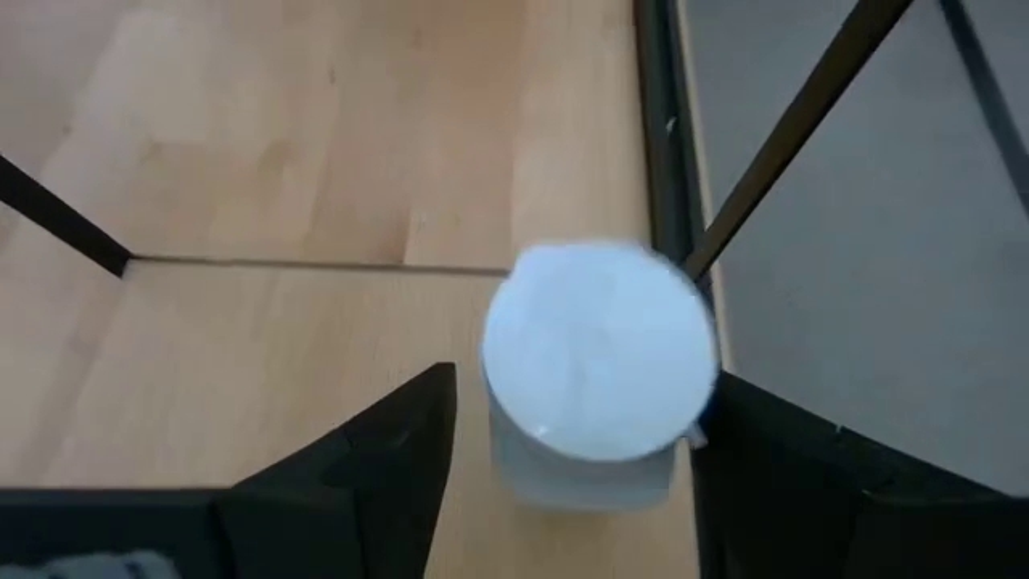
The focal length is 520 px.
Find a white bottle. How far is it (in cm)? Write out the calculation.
Position in the image: (598, 370)
Endpoints: (484, 375), (717, 375)
Span in the image = 717 - 484 = 233 px
True span ~ 3.6 cm
Distance from the camera = focal length * true span / span in the image = 520 * 3.6 / 233 = 8.0 cm
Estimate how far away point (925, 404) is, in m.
1.013
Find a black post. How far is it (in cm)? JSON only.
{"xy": [804, 119], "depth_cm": 10.4}
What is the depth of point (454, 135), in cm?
26.4
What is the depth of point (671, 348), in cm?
8.3
